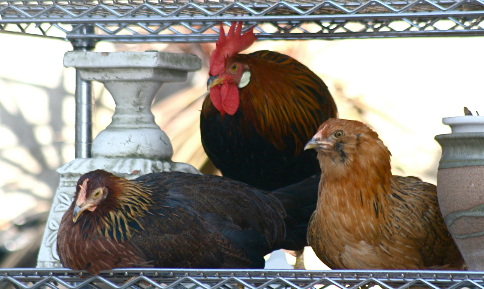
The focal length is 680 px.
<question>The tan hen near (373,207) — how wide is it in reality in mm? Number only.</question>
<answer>173</answer>
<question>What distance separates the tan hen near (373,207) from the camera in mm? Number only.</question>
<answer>945</answer>
